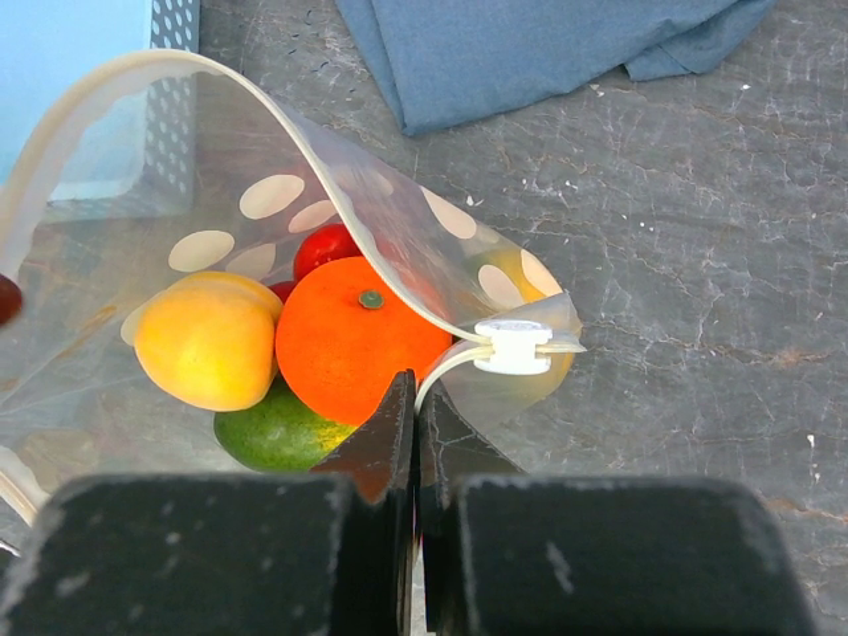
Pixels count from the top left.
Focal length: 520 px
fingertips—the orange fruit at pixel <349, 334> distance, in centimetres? Looks like 6.4 cm.
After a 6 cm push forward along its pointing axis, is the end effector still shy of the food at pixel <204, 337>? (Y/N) N
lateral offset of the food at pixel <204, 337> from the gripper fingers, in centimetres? About 8.7 cm left.
